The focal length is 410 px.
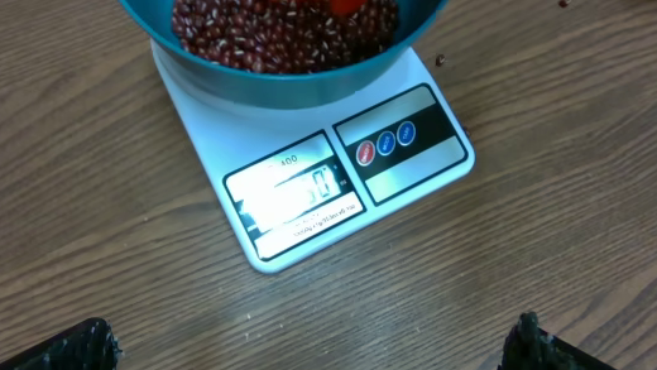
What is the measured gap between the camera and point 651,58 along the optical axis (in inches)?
11.87

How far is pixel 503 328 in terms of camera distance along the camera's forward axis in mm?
238

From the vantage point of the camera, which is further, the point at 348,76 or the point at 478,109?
the point at 478,109

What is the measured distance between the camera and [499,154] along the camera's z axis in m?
0.27

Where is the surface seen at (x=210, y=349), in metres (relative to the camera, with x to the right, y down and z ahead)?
(-0.067, 0.093, 0.227)

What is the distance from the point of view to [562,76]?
294 mm

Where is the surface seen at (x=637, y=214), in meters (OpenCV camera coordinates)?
(0.196, 0.019, 0.264)

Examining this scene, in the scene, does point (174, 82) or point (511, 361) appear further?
point (174, 82)

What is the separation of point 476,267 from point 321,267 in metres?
0.09

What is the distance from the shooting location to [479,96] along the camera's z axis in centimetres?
28.6

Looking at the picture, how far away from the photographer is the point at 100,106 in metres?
0.27

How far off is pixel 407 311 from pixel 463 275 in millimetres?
40

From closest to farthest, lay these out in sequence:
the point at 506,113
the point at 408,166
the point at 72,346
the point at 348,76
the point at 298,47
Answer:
1. the point at 72,346
2. the point at 348,76
3. the point at 298,47
4. the point at 408,166
5. the point at 506,113

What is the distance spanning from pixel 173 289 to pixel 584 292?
24.5 cm

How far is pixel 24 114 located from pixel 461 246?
0.30 metres

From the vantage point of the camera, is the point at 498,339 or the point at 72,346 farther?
the point at 498,339

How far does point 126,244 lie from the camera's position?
244mm

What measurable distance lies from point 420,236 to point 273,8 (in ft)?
0.53

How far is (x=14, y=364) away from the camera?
6.7cm

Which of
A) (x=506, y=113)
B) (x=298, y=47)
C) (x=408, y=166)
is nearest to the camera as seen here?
(x=298, y=47)

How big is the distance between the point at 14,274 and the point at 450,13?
33.8 cm

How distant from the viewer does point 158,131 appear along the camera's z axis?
268mm

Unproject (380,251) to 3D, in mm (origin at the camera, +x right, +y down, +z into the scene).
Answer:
(32, 41, 249)
